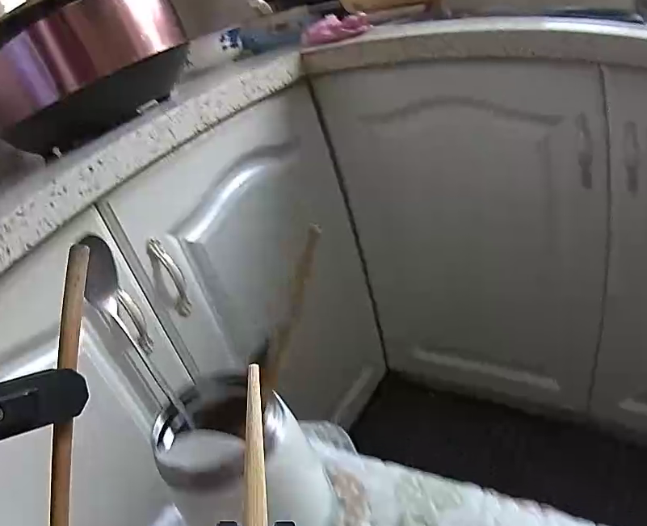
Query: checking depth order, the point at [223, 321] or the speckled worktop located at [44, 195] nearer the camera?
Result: the speckled worktop located at [44, 195]
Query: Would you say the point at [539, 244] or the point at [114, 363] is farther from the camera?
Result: the point at [539, 244]
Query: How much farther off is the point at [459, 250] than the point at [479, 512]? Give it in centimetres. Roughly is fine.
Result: 55cm
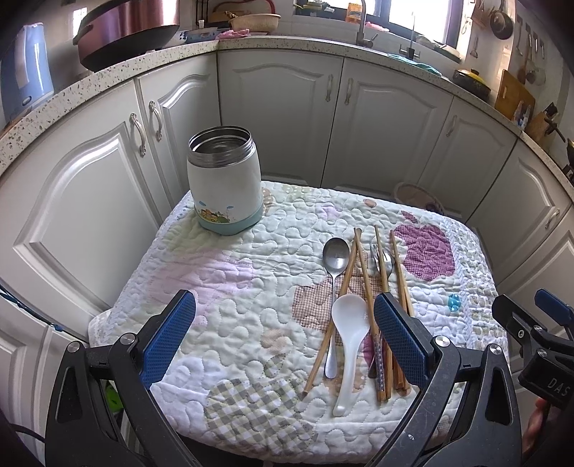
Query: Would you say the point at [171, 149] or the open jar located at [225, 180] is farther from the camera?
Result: the point at [171, 149]
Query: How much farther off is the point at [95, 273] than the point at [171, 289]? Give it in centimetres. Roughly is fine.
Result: 7cm
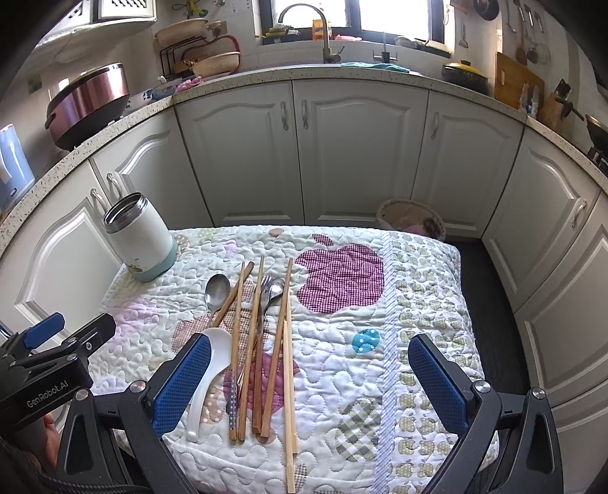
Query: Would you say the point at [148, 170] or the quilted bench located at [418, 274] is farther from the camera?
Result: the point at [148, 170]
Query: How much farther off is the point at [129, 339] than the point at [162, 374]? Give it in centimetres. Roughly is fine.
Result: 19cm
